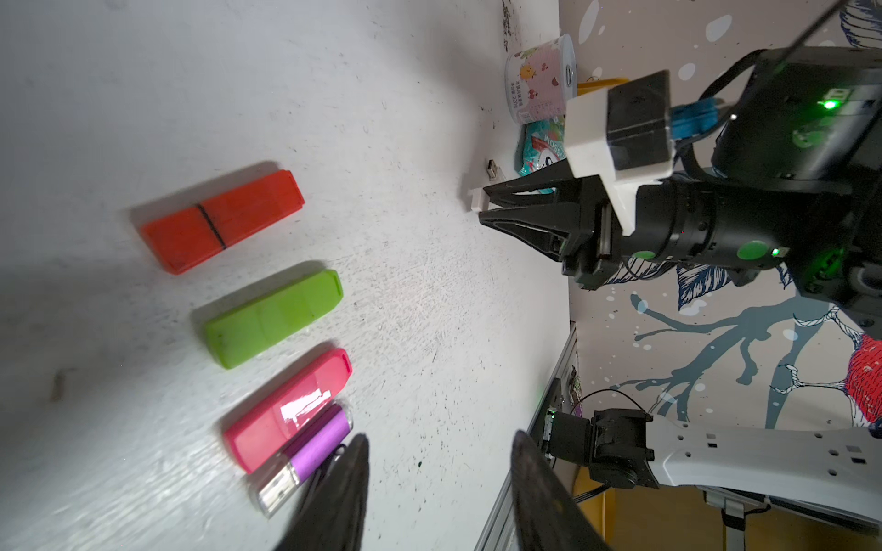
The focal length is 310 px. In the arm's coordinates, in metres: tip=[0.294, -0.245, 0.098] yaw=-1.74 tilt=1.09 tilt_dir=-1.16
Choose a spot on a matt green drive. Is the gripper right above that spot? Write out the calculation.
Matt green drive: pixel (243, 331)
Spot straight below the gripper: (294, 397)
Error right in the picture ≈ -0.022 m
Error up in the picture ≈ 0.030 m
Picture right, in the arm's axes = (cos(yaw), sin(yaw)) = (cos(-1.74), sin(-1.74)) = (-0.168, -0.986)
Picture up, in the arm's axes = (-sin(yaw), cos(yaw)) = (0.986, -0.168)
Move = error right × picture right + error up × picture up = -0.022 × (-0.168, -0.986) + 0.030 × (0.986, -0.168) = (0.033, 0.017) m
Target = tip + move = (0.294, -0.245) + (0.033, 0.017) = (0.327, -0.228) m
Distance to move = √(0.033² + 0.017²) = 0.037 m
Lined up (within 0.02 m)? 0.037 ≥ 0.02, so no
